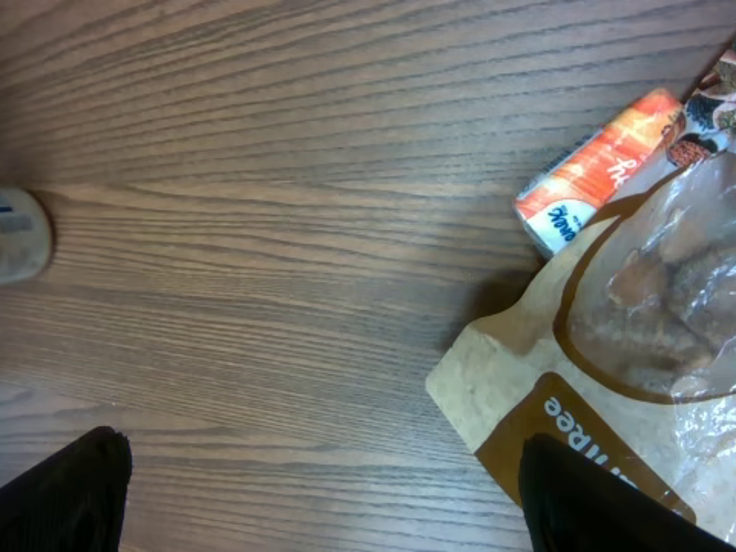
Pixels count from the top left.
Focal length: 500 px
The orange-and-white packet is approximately 2.4 cm in width.
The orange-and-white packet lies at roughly 22.1 cm from the camera.
